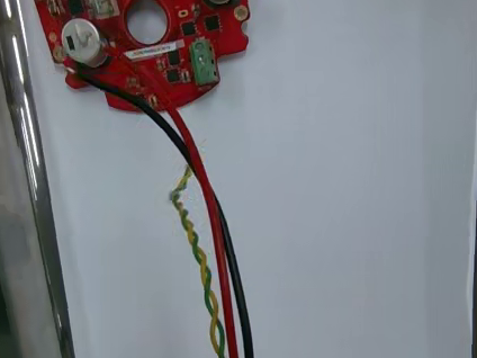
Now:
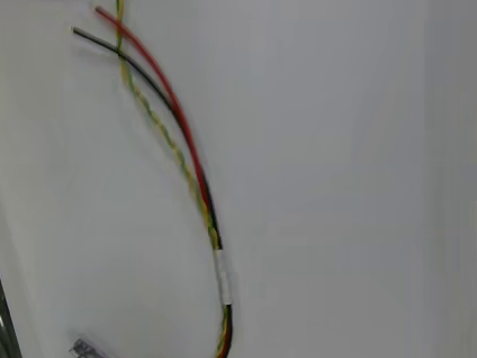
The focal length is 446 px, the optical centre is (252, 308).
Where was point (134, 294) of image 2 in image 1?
[179, 343]
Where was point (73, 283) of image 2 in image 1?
[130, 331]
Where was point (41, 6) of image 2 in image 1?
[128, 122]
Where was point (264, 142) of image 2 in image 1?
[293, 227]
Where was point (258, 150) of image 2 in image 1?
[287, 233]
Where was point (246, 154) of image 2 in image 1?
[278, 236]
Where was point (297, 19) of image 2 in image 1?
[322, 137]
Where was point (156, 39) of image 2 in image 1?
[213, 148]
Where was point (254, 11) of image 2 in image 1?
[290, 130]
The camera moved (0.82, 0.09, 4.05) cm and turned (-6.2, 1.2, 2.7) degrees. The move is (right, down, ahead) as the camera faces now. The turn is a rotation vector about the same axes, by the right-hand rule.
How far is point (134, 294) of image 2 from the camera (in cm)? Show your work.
Match in image 1: (179, 343)
Lens distortion: small
Corrected for the turn = (179, 343) rotated by (6.2, -1.2, -2.7) degrees = (170, 298)
Shift in x = 170 - 134 = 36 px
Pixels from centre = 170 - 252 = -82 px
Depth = (focal length × move right - pixels from centre × move ahead) / shift = (446 × 0.82 - (-82) × 4.05) / 36 = (365.72 - (-332.1)) / 36 = 697.82 / 36 = 19.4 cm
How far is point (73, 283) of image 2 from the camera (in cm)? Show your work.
Match in image 1: (130, 331)
Lens distortion: small
Corrected for the turn = (130, 331) rotated by (6.2, -1.2, -2.7) degrees = (120, 289)
Shift in x = 120 - 73 = 47 px
Pixels from centre = 120 - 252 = -132 px
Depth = (focal length × move right - pixels from centre × move ahead) / shift = (446 × 0.82 - (-132) × 4.05) / 47 = (365.72 - (-534.6)) / 47 = 900.32 / 47 = 19.2 cm
